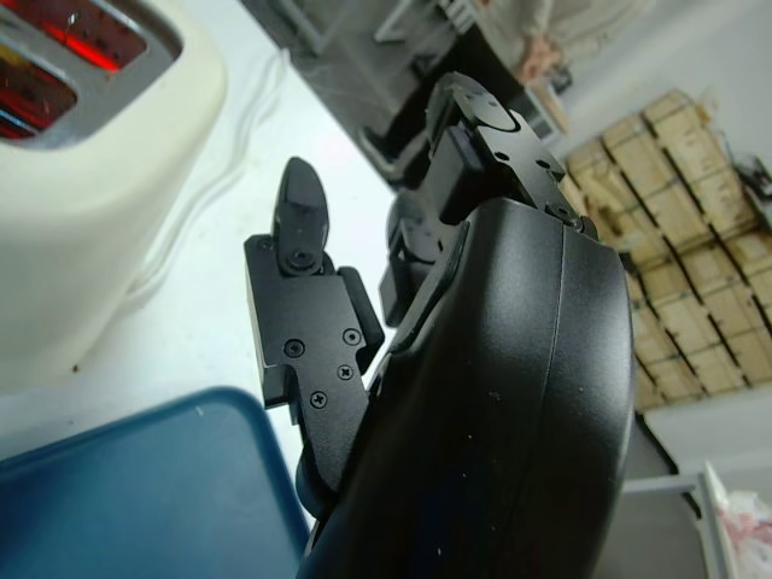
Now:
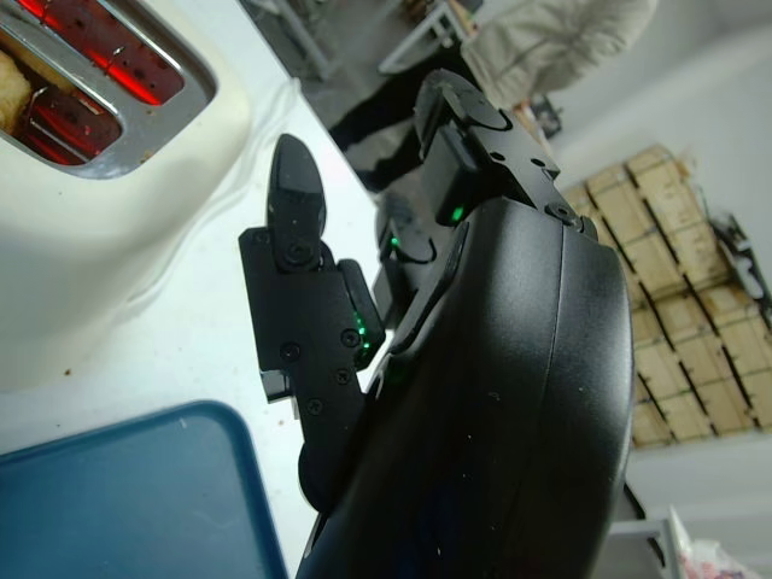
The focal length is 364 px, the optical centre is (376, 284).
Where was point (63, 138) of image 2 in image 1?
[23, 118]
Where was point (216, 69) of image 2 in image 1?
[182, 29]
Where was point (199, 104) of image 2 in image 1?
[163, 65]
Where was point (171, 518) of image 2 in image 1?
[196, 504]
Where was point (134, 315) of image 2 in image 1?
[139, 307]
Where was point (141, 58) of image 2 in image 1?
[103, 28]
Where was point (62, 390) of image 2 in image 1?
[71, 386]
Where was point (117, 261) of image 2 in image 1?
[84, 242]
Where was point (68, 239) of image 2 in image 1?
[19, 219]
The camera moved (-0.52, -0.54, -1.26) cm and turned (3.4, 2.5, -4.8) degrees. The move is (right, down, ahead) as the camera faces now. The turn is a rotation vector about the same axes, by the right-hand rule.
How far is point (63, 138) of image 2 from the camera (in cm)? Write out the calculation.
Same point in image 1: (23, 118)
Lens distortion: too large to triangulate
Depth: about 12.6 cm
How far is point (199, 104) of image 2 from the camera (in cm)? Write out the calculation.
Same point in image 1: (163, 65)
Lens distortion: small
Without the rotation = (163, 65) rotated by (-3.4, -2.5, 4.8) degrees = (167, 71)
Parallax in y = 71 - 104 = -33 px
Pixels from centre = 71 - 284 = -213 px
Depth = (focal length * move down - pixels from centre * move ahead) / parallax = (364 * (-0.54) - (-213) * (-1.26)) / (-33) = (-196.56 - 268.38) / (-33) = -464.94 / (-33) = 14.1 cm
